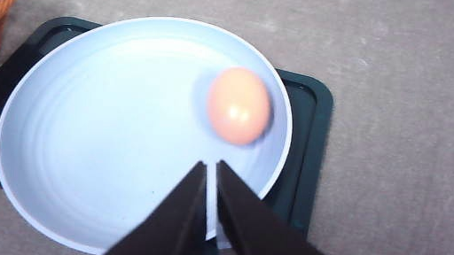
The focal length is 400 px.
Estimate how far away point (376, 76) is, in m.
0.336
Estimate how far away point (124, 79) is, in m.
0.323
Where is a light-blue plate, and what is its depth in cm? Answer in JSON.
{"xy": [105, 126], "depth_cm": 29.6}
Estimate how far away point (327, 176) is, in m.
0.277
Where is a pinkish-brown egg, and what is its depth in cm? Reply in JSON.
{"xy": [238, 106], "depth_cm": 26.3}
